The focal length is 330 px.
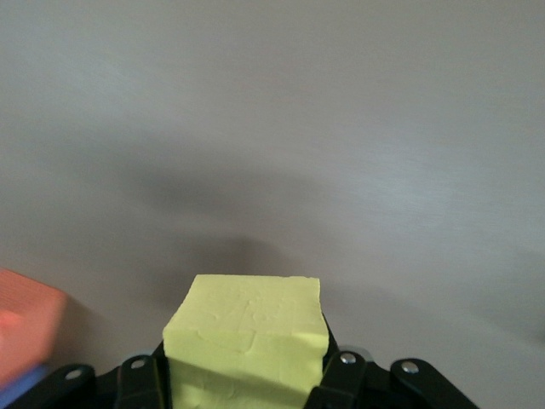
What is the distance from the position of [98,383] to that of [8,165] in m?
0.247

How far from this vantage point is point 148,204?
0.263 m

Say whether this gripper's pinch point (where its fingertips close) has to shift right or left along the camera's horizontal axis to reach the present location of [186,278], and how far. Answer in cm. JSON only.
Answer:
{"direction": "left", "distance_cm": 6.0}

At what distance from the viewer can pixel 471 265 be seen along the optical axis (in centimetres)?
24.5

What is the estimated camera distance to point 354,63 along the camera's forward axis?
0.792 feet

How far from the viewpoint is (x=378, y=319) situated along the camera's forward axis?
0.254m

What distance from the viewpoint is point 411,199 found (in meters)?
0.245

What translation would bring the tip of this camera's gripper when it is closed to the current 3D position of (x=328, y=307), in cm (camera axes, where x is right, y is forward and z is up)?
(5.3, 9.3, -1.9)

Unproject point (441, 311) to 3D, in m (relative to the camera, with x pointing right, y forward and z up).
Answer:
(0.127, 0.249, -0.081)

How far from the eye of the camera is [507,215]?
0.240 metres

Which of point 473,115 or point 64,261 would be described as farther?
point 64,261

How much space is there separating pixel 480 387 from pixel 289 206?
0.202 m

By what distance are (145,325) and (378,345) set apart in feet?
0.619

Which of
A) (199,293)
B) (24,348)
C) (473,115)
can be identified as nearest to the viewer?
(199,293)

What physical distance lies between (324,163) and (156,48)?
157 mm

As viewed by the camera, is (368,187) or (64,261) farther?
(64,261)

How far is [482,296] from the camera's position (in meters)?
0.246

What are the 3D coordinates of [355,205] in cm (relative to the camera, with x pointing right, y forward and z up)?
(6.1, 24.9, 0.0)

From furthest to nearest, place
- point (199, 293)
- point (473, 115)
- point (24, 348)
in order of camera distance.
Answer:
1. point (24, 348)
2. point (473, 115)
3. point (199, 293)

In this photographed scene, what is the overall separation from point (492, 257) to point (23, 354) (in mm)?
372

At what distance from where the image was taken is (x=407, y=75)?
0.239 meters

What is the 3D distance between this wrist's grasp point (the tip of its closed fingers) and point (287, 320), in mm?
49

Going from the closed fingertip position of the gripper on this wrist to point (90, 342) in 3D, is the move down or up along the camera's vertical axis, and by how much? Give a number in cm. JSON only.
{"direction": "down", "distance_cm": 5.6}

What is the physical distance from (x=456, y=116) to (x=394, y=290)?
137 millimetres

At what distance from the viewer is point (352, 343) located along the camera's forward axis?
257 mm

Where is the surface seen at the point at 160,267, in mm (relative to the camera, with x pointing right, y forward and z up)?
(-92, 266, -50)

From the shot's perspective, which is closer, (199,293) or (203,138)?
(199,293)
